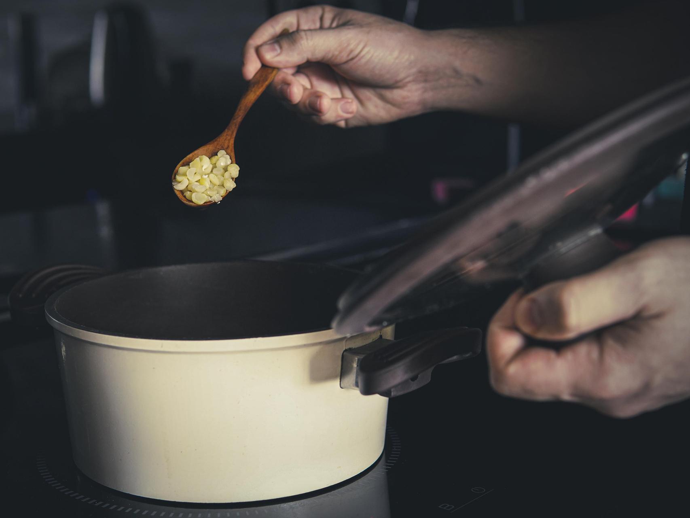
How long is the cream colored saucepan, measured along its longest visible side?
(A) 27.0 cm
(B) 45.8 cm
(A) 27.0 cm
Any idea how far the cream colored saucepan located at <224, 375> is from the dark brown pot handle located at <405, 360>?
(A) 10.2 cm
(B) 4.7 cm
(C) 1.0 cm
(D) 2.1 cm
(A) 10.2 cm
